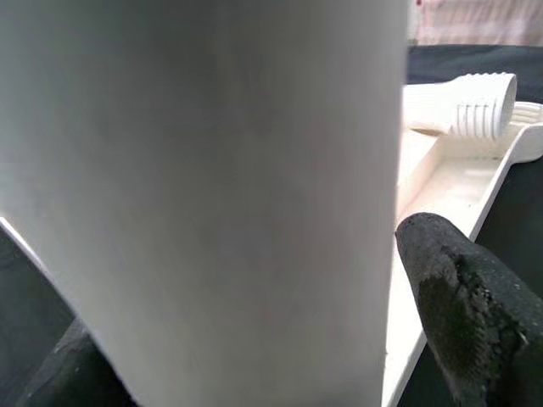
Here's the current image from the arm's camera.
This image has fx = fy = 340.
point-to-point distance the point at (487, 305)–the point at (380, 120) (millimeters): 40
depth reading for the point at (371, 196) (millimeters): 67
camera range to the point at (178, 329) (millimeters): 63
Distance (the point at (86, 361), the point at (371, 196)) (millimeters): 63
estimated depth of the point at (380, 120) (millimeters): 61
